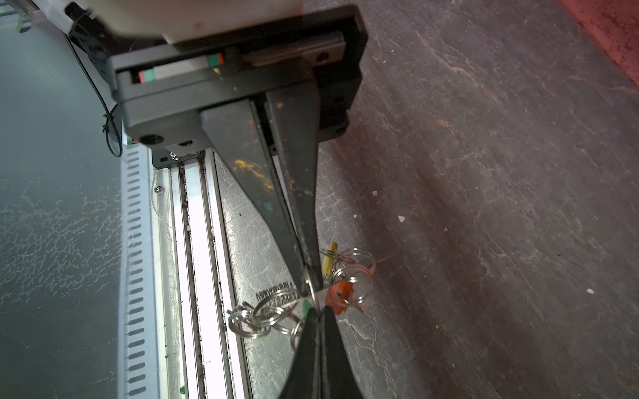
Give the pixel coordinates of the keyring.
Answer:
(255, 318)

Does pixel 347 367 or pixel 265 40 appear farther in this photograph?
pixel 265 40

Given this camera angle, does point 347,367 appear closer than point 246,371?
Yes

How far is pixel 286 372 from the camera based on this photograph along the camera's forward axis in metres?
0.253

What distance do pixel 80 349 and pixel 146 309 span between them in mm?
77

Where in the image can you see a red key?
(340,293)

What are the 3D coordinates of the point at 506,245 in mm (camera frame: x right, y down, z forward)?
(251, 65, 296)

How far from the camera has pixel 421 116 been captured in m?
0.360

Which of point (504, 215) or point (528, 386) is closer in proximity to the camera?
point (528, 386)

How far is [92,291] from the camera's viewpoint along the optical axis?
0.908ft

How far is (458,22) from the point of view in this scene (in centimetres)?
42.9

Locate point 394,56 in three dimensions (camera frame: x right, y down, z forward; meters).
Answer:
(0.141, -0.229, 0.401)

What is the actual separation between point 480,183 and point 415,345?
22.6cm

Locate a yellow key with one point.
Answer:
[330, 263]

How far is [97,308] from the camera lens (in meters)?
0.271

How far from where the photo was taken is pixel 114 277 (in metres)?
0.282

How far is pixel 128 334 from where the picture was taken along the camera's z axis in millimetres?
262

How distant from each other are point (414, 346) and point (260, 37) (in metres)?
0.313

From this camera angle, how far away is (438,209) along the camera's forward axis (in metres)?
0.312

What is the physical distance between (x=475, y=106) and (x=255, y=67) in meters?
0.410
